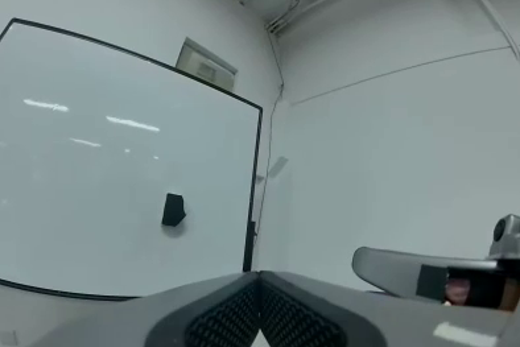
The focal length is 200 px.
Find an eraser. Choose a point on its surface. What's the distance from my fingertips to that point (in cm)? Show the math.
Where the fingertips would meet: at (275, 269), depth ~ 11.0 cm
Eraser: at (173, 210), depth ~ 66.0 cm
Forward = object depth - fingertip depth = 66.0 - 11.0 = 55.0 cm
Right of the fingertips ~ -31.6 cm
Down from the fingertips ~ 6.1 cm
Total distance = sqrt(forward**2 + right**2 + down**2) = sqrt(55.0**2 + (-31.6)**2 + 6.1**2) = 63.7 cm
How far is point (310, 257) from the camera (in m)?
1.241
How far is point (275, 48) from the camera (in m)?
1.781
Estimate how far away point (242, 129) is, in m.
0.892
